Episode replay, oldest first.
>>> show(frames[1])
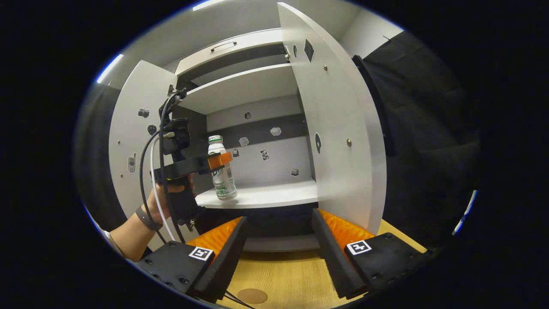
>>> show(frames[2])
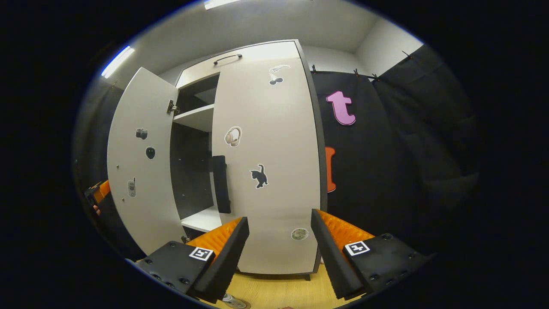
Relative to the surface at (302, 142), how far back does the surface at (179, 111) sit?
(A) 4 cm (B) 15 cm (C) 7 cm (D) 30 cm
(B) 15 cm

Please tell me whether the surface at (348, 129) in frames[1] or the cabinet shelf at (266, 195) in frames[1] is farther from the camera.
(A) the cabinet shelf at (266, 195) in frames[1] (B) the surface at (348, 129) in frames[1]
(A) the cabinet shelf at (266, 195) in frames[1]

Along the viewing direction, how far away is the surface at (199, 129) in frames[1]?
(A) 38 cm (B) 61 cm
(B) 61 cm

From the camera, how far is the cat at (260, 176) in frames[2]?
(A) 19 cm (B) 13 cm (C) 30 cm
(C) 30 cm

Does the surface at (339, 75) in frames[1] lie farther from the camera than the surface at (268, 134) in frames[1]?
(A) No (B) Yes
(A) No

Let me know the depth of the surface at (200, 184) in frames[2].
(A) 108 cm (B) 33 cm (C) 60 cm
(C) 60 cm

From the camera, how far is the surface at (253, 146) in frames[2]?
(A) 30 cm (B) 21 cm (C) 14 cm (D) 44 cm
(A) 30 cm

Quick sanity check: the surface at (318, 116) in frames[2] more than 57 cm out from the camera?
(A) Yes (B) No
(B) No

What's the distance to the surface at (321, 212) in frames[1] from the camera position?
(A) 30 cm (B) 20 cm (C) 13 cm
(C) 13 cm

